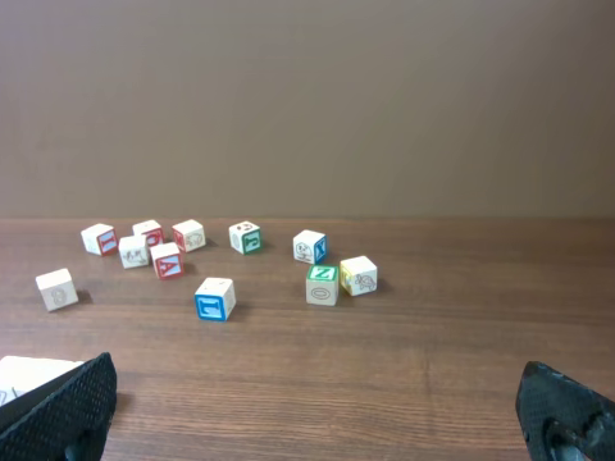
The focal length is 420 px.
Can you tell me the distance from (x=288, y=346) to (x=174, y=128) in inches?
14.96

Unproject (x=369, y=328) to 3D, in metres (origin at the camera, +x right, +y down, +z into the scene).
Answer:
(0.060, 0.094, 0.400)

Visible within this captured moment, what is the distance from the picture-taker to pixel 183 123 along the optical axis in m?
0.600

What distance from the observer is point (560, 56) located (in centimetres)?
51.9

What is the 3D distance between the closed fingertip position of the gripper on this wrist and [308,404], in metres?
0.248

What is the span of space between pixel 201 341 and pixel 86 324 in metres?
0.128

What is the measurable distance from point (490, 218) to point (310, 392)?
1.383 ft

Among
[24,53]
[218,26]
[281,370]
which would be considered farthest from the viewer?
[24,53]

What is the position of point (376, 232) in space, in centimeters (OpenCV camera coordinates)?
(9.7, 0.3, 58.5)

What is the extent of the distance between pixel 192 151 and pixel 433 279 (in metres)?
0.386

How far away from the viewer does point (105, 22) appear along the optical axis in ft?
1.801

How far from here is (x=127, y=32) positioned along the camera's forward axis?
552 mm

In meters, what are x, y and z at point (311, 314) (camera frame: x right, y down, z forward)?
(0.005, 0.085, 0.423)

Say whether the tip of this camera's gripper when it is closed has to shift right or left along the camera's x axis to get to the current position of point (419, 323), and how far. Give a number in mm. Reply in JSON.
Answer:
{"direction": "right", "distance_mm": 108}

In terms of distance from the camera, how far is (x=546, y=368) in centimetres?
8.6

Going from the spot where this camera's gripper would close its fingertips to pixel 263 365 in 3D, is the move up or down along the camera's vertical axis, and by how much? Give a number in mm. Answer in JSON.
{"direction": "down", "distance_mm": 83}

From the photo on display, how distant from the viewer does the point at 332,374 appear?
349mm

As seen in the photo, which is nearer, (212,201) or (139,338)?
(139,338)

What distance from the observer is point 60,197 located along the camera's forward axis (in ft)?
2.195

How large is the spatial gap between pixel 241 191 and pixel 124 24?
0.882 ft

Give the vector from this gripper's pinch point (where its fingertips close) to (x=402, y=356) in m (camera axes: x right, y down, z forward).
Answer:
(0.082, 0.076, 0.269)

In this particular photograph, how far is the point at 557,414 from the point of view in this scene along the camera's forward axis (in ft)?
0.256

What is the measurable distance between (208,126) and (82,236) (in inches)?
8.91

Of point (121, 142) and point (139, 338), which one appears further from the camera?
point (121, 142)

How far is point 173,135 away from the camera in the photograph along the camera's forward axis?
609 mm

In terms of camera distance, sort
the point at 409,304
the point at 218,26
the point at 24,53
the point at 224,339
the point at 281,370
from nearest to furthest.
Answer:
the point at 281,370, the point at 224,339, the point at 409,304, the point at 218,26, the point at 24,53

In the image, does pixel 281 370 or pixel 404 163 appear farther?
pixel 404 163
